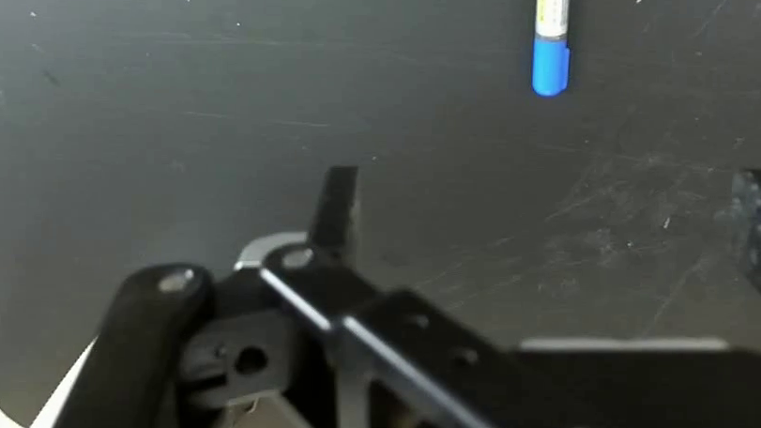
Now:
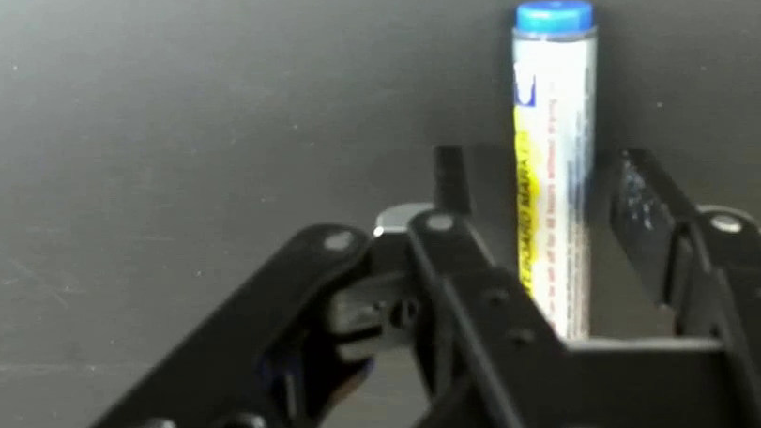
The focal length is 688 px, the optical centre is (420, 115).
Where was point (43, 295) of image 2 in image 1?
[299, 6]
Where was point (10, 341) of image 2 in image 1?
[281, 29]
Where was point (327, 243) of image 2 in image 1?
on the gripper
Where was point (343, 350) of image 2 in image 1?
on the gripper
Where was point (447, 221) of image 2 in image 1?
on the gripper
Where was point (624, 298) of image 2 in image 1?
[579, 18]
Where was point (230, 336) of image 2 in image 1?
on the gripper
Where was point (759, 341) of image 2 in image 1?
on the gripper
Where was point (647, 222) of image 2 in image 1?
on the gripper
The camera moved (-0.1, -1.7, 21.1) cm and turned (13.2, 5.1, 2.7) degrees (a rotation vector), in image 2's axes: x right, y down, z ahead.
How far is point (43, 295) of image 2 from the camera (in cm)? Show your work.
Match in image 1: (299, 6)
Lens distortion: small
Without the rotation = (299, 6) rotated by (-13.2, -5.1, -2.7) degrees = (234, 172)
Parallax in x = 234 - 43 = 191 px
Pixels from centre = 234 - 420 = -186 px
Depth = (focal length · move right - pixels from centre · move ahead) / parallax = (688 · (-0.1) - (-186) · 21.1) / 191 = (-68.8 - (-3924.6)) / 191 = 3855.8 / 191 = 20.2 cm
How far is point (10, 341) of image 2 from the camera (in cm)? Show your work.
Match in image 1: (281, 29)
Lens distortion: small
Without the rotation = (281, 29) rotated by (-13.2, -5.1, -2.7) degrees = (216, 196)
Parallax in x = 216 - 10 = 206 px
Pixels from centre = 216 - 420 = -204 px
Depth = (focal length · move right - pixels from centre · move ahead) / parallax = (688 · (-0.1) - (-204) · 21.1) / 206 = (-68.8 - (-4304.4)) / 206 = 4235.6 / 206 = 20.6 cm
